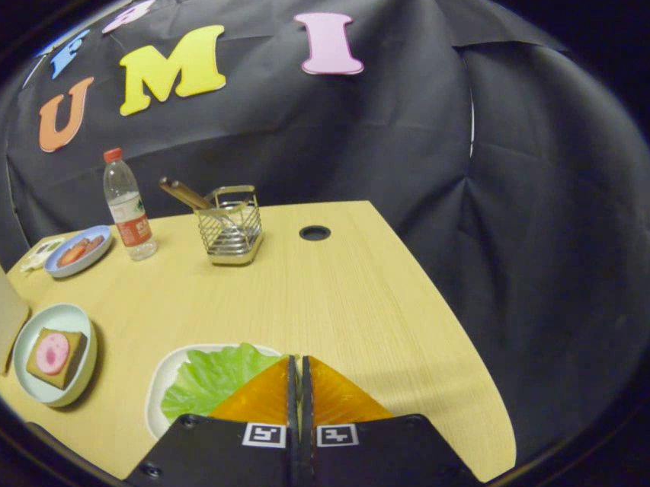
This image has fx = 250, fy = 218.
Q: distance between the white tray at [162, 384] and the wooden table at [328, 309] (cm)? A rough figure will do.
That's roughly 21 cm.

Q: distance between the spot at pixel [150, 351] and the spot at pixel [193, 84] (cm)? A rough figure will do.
That's roughly 73 cm.

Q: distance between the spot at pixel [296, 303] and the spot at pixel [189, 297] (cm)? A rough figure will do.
That's roughly 15 cm.

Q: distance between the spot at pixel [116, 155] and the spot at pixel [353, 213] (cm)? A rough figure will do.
That's roughly 49 cm.

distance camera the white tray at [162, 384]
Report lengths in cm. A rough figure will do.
I'd estimate 16 cm.

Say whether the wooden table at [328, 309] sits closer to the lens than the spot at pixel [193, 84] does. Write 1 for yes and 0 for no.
1

